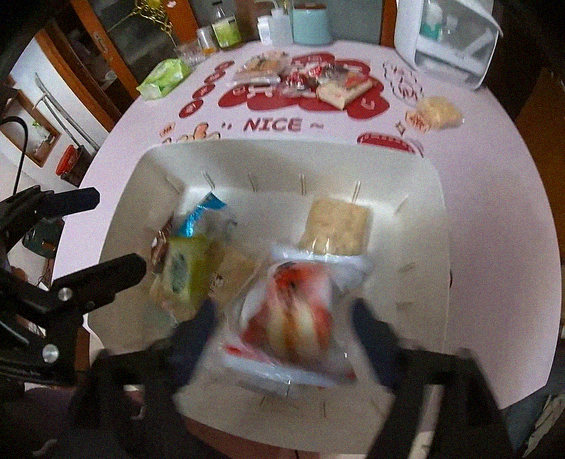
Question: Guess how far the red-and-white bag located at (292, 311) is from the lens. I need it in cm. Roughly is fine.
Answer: 13 centimeters

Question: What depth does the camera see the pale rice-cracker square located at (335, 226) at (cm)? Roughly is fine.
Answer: 20 centimeters

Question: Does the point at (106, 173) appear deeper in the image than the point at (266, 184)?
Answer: Yes

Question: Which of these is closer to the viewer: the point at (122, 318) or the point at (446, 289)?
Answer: The point at (446, 289)

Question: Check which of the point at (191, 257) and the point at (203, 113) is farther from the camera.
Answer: The point at (203, 113)

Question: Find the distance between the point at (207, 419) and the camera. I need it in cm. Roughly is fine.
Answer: 12 centimeters

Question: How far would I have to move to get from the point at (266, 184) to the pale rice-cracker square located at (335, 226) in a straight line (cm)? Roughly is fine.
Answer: 10 centimeters

